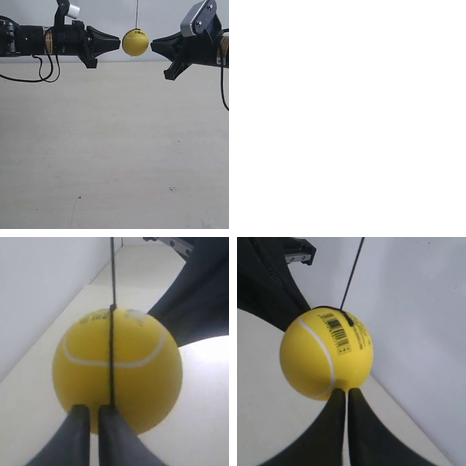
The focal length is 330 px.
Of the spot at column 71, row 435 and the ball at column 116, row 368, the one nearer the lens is the spot at column 71, row 435.
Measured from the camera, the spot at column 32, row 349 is 22 inches away.
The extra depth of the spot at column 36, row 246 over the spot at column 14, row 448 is 7 inches.
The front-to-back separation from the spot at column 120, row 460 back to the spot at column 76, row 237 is 25 inches.
